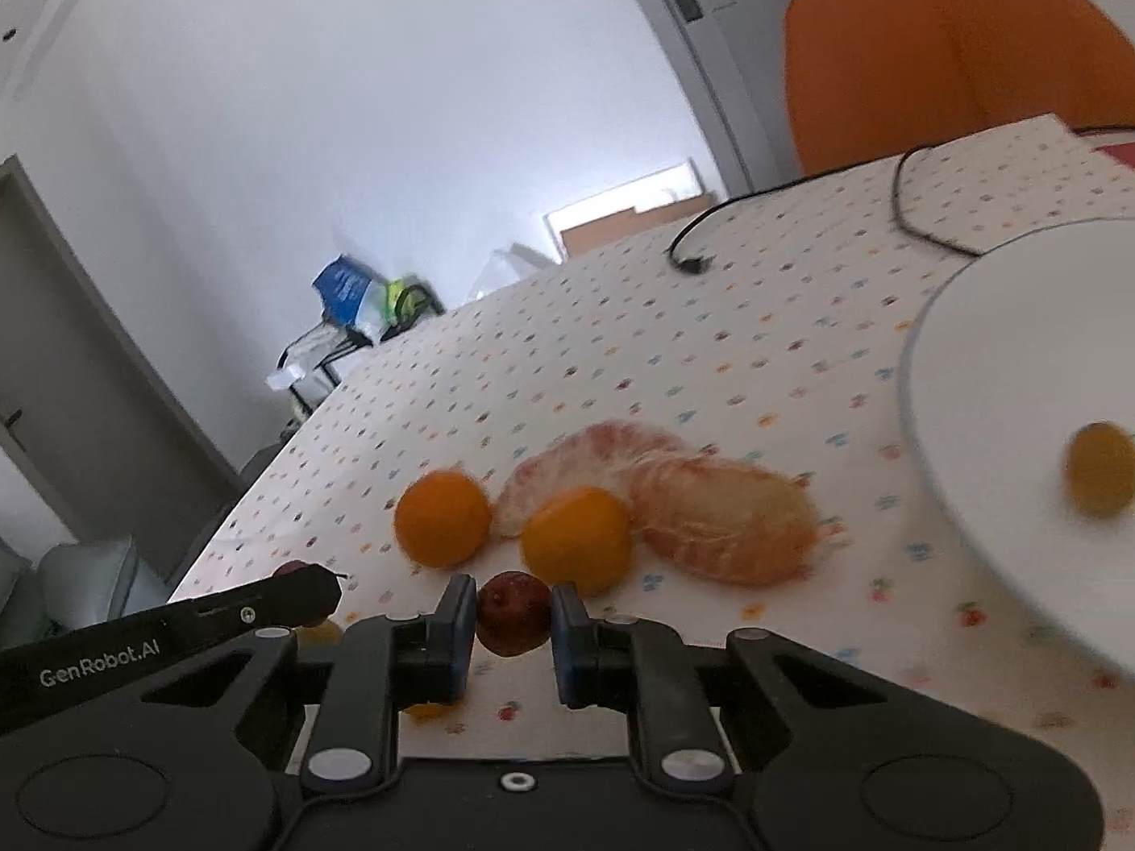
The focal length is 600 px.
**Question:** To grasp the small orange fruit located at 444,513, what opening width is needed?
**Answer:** I'd say 1.7 inches.

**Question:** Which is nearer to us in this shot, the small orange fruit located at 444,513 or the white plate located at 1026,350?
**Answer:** The closer one is the white plate.

